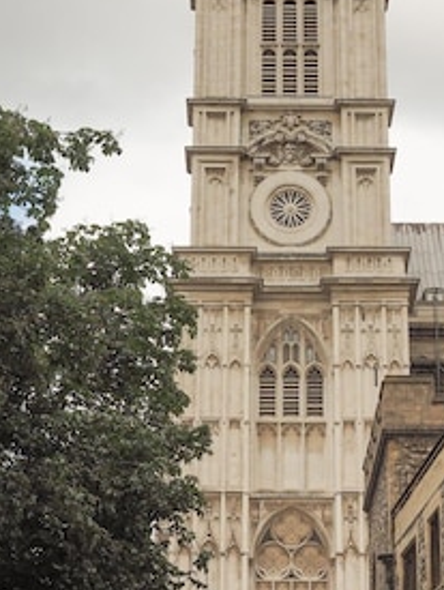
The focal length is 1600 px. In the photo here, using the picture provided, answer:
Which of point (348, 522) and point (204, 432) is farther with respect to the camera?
point (348, 522)

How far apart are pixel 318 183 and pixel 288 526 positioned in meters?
13.8

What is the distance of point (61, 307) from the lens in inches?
778

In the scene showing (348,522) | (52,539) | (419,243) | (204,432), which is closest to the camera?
(52,539)

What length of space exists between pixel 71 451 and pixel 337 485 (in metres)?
38.5

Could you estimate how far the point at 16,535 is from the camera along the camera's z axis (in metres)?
17.9

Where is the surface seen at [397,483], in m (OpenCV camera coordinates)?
(3.25, 3.48, 29.76)

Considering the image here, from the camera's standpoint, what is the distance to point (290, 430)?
59210mm

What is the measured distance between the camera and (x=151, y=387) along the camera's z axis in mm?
22215

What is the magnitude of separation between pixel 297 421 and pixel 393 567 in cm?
2968

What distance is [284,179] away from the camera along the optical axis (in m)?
63.1

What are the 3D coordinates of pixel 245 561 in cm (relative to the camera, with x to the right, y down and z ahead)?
(83, 930, 5671)

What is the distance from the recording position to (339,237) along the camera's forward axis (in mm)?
61540

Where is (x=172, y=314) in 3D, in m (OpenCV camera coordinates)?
(-0.70, 0.27, 22.87)

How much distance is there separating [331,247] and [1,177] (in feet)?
139

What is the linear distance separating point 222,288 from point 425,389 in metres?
30.3

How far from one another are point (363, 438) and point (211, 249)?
9.19 m

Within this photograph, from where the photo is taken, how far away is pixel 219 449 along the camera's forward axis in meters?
58.7

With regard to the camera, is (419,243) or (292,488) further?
(419,243)

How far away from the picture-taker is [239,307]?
60001 mm

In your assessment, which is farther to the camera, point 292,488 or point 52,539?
point 292,488

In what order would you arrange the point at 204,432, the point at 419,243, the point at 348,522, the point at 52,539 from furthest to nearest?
the point at 419,243 > the point at 348,522 > the point at 204,432 > the point at 52,539

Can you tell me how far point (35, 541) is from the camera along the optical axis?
18859mm
